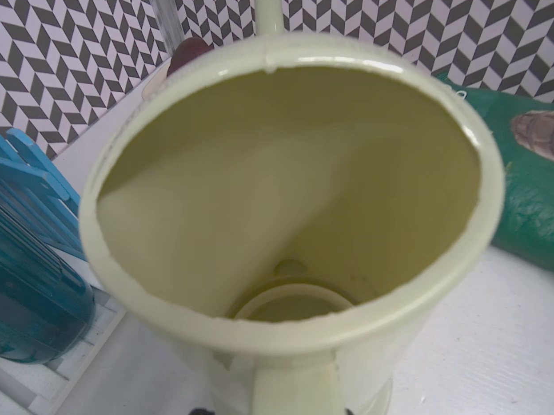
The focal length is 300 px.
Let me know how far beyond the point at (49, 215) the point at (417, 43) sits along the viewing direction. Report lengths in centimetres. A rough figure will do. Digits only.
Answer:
31
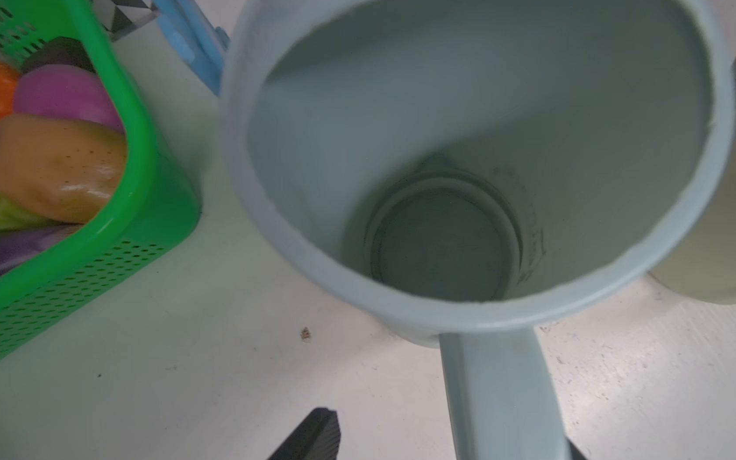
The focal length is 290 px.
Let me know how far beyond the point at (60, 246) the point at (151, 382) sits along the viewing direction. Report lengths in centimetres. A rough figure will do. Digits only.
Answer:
7
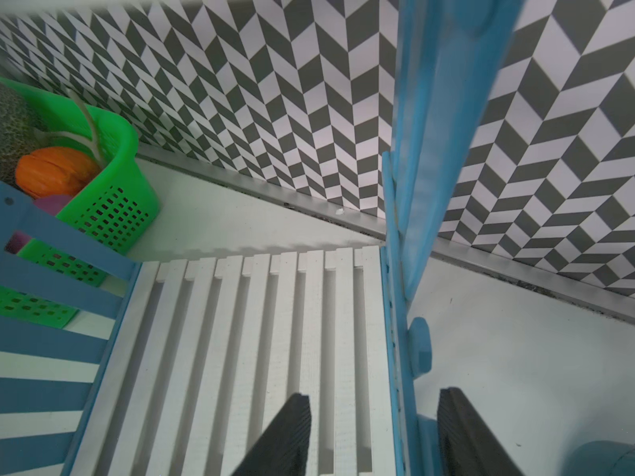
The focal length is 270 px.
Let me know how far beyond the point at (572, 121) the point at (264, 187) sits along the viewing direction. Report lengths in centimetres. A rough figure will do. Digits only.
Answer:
24
